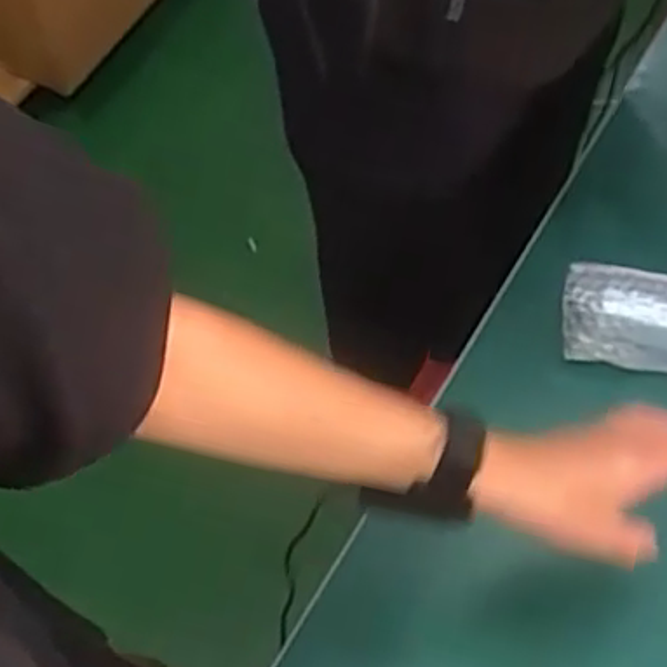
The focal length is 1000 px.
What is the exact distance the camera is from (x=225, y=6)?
6.372ft

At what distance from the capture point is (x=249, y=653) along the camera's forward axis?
2.529ft

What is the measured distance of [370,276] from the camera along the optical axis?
1107 mm

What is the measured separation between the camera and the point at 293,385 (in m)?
0.509

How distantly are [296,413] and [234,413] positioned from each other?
32 mm

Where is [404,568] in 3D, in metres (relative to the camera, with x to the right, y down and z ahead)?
(0.056, 0.185, 0.773)

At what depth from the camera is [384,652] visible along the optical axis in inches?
29.86

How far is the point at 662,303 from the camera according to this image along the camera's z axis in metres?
0.780

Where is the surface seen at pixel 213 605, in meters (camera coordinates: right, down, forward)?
(-0.095, 0.216, 0.780)

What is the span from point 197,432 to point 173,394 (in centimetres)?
2.8

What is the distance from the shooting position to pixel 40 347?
36.3cm

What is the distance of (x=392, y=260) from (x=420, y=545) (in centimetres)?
40.1

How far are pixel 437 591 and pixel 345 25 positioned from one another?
462 millimetres

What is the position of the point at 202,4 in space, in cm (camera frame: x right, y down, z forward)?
(-24.3, -61.1, 195.1)

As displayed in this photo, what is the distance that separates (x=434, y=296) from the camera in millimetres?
1098

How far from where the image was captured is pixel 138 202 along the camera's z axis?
1.576 ft
